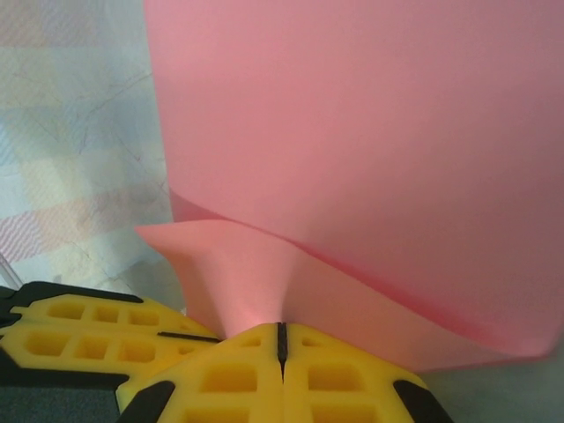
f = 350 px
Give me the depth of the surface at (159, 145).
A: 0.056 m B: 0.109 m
B
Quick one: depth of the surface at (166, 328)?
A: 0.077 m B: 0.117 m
B
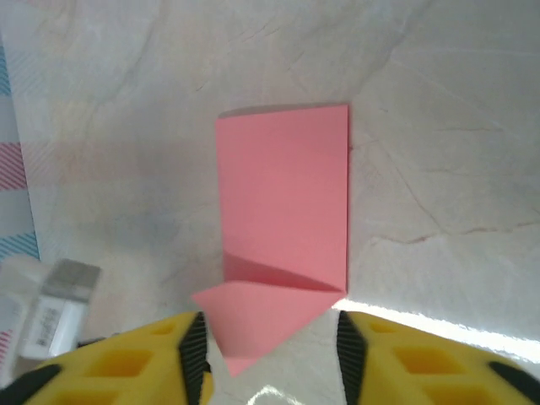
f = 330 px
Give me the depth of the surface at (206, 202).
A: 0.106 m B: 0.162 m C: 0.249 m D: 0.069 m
C
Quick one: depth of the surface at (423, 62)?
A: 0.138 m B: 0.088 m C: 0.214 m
A
